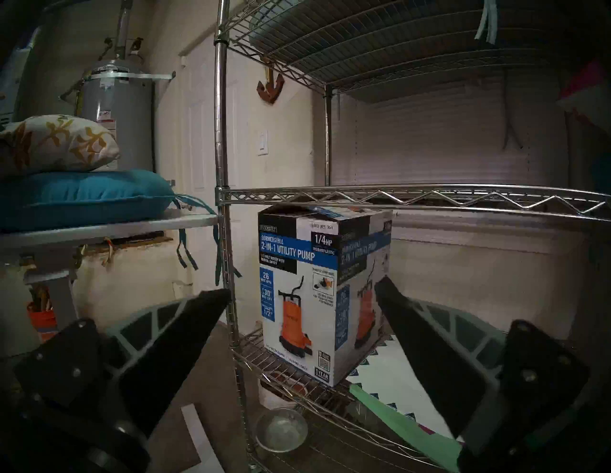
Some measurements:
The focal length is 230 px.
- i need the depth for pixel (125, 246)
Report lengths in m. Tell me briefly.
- 1.63 metres or so.
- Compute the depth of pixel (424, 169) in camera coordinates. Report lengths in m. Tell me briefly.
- 0.76 metres, roughly.
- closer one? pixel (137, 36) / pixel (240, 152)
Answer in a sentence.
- I'd say pixel (240, 152).
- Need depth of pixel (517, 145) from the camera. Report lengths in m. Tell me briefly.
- Depth: 0.56 metres.
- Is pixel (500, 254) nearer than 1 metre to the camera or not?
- Yep
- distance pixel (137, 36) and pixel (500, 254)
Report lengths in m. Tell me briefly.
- Best guess: 3.46 metres.
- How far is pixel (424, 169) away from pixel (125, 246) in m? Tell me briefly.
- 2.00 metres or so.
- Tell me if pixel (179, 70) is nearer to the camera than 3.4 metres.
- Yep
